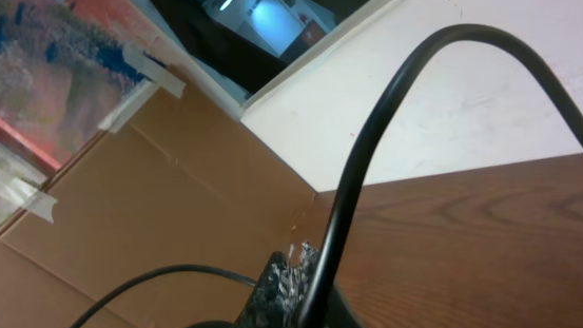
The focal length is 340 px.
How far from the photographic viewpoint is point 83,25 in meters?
0.886

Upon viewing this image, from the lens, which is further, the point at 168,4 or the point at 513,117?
the point at 168,4

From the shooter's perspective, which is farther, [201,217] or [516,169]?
[201,217]

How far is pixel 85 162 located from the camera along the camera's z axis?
836 millimetres

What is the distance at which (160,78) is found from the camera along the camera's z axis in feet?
3.164

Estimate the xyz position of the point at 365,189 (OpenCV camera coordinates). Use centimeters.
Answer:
(20.0, 6.8, 93.5)

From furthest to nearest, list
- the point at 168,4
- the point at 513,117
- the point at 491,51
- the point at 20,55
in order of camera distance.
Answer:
the point at 168,4 > the point at 20,55 > the point at 513,117 > the point at 491,51

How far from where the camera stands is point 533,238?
490 millimetres

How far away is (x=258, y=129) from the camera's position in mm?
1043

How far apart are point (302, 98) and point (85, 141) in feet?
1.807

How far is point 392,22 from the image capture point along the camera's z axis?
1.748 feet

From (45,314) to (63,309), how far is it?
34mm

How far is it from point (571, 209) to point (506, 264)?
11.6cm

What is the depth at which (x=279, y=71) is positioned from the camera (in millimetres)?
907

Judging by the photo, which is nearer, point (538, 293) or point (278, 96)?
point (538, 293)

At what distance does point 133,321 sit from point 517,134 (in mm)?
911

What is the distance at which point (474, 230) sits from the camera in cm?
57.6

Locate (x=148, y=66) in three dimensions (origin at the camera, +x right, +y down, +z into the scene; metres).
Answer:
(-0.404, -0.274, 0.952)

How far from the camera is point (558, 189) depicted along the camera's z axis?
1.690ft

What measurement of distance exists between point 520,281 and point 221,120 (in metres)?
0.824

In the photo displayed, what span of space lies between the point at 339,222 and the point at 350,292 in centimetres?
66.9

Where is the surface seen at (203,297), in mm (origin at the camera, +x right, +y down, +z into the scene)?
(-236, 361, 920)

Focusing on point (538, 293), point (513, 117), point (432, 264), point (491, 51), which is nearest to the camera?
point (538, 293)
